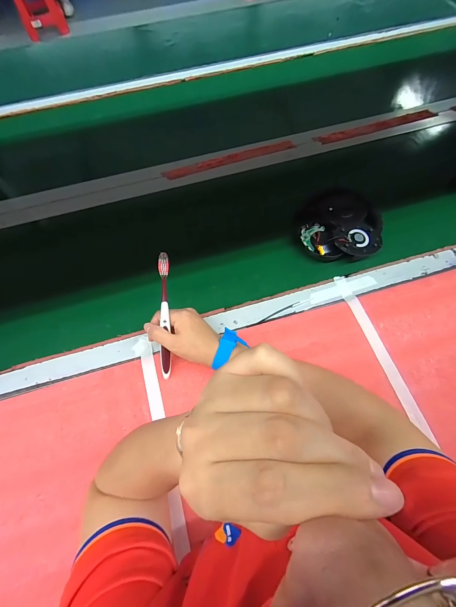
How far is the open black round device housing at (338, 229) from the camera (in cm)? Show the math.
Opposite edges: (294, 224), (382, 224)
Real size ~ 16.3 cm
Size in pixels = 382 - 294 = 88 px
Focal length ~ 260 px
Distance from the camera = focal length * real size / size in pixels = 260 * 16.3 / 88 = 48.2 cm
